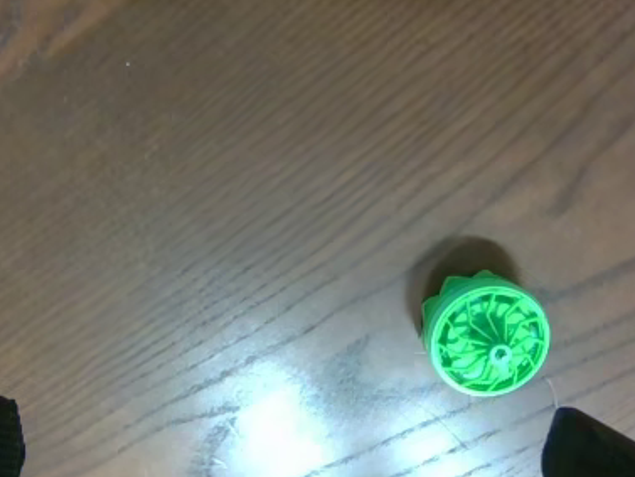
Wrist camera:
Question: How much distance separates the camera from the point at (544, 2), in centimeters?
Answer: 23.0

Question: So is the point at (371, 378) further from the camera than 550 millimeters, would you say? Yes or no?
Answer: no

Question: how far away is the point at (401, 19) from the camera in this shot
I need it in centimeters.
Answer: 22.8

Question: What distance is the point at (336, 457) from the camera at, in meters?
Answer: 0.272

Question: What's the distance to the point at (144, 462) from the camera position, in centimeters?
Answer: 26.7

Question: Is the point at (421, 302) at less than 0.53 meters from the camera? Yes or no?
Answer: yes

